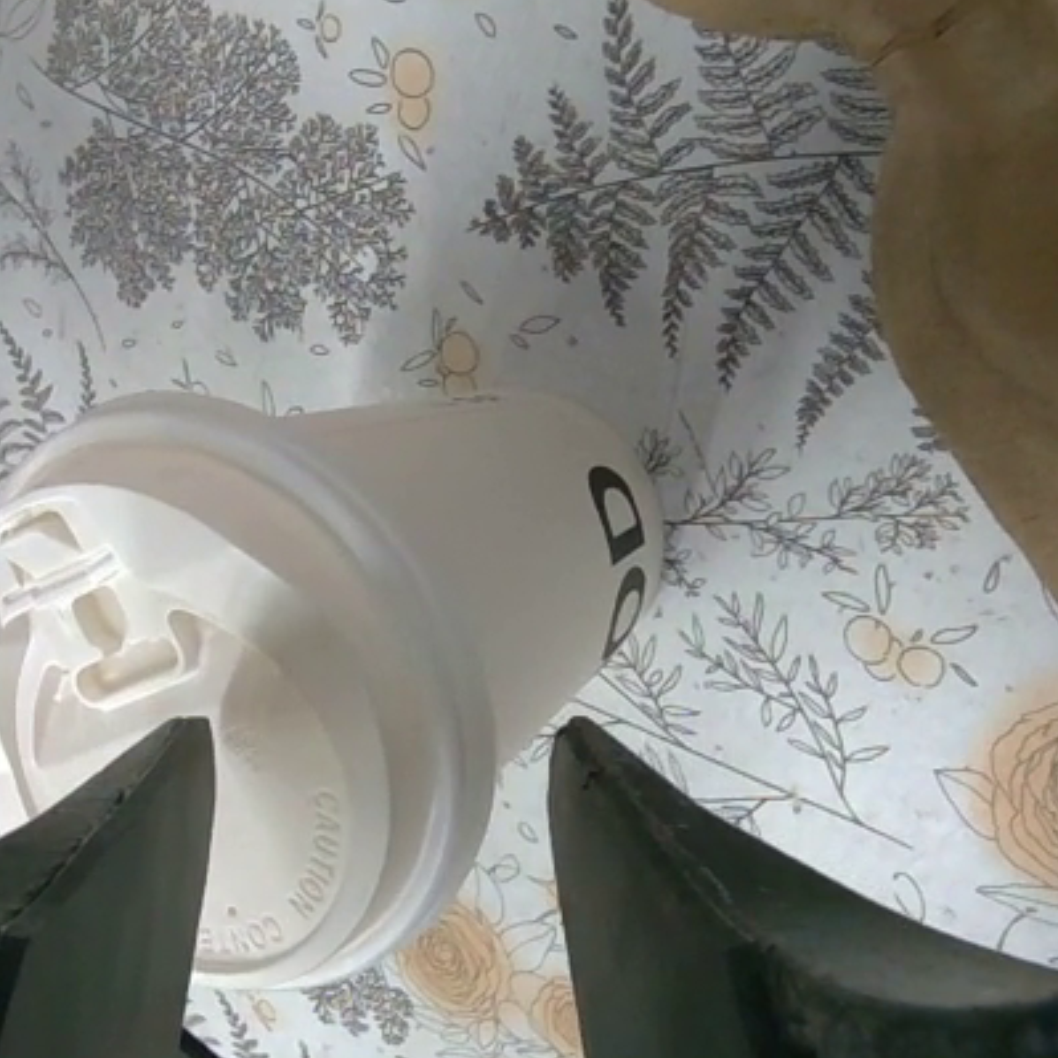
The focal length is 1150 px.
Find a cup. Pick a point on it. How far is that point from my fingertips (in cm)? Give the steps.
Where the fingertips would meet: at (378, 722), depth ≈ 14.9 cm
Cup: at (353, 582), depth ≈ 13.7 cm
Ahead = object depth − fingertip depth = 13.7 − 14.9 = -1.2 cm
Right of the fingertips ≈ -0.3 cm
Down from the fingertips ≈ -1.8 cm
Distance = √(ahead² + right² + down²) = √((-1.2)² + (-0.3)² + (-1.8)²) = 2.2 cm
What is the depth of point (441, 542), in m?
0.156
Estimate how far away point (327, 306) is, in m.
0.277
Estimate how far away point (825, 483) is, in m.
0.216
